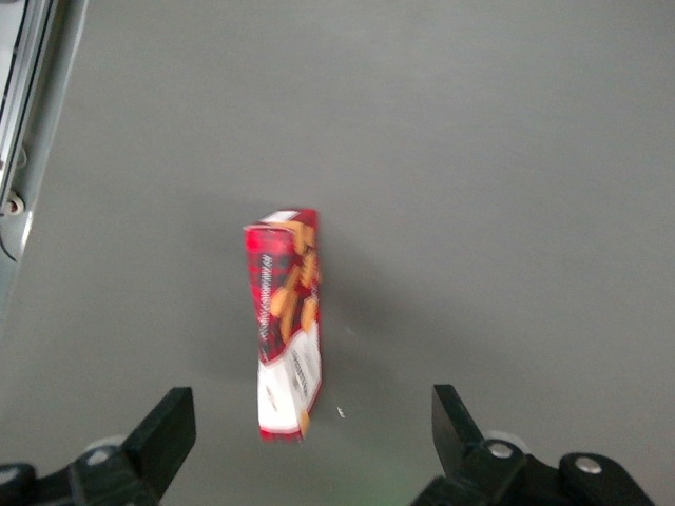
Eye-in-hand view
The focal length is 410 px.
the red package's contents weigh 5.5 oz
- The spot at [207, 402] — depth? Reply in plain English.
- In camera coordinates, the spot at [207, 402] has a depth of 52.8 centimetres.
- How far is it from the box at [286, 328] over to the spot at [387, 205]? Reply in plain English.
- The distance from the box at [286, 328] to the spot at [387, 205] is 16.8 centimetres.
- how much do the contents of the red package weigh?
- 5.5 oz
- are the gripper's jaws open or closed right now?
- the jaws are open, with a wide gap between them.
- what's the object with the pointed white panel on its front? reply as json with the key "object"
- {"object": "box"}
- Say whether the box at [286, 328] is located less than 70 centimetres from the camera that shot this. Write 1 for yes and 0 for no.
- 1
- distance from camera to the spot at [541, 128]? Reply in plain English.
- The depth of the spot at [541, 128] is 40.3 centimetres.
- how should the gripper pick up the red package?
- close the jaws gently across its narrow sides so the packaging doesn't get crushed.
